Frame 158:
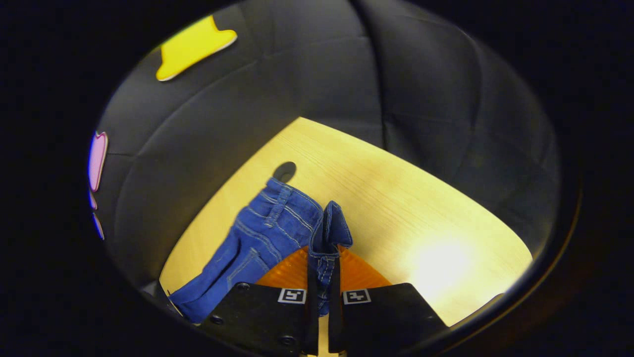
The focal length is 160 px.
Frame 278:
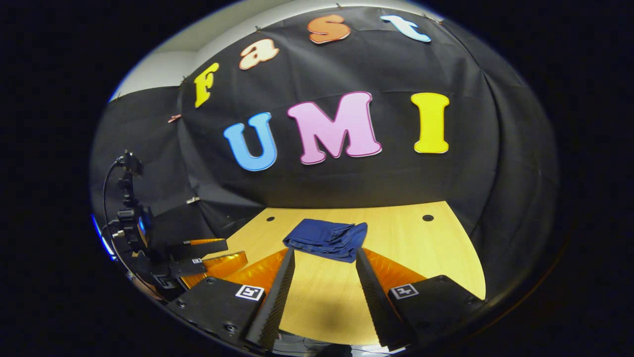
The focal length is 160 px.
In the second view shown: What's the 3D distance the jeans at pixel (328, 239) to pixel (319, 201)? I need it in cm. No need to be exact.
30 centimeters
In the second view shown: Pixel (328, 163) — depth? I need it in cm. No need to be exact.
73 centimeters
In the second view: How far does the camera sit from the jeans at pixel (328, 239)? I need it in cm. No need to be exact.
60 centimeters
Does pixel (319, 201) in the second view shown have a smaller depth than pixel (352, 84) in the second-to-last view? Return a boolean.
false
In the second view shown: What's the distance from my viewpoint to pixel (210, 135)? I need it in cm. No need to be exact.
77 centimeters
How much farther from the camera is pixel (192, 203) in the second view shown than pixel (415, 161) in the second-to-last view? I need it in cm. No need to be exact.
52 centimeters
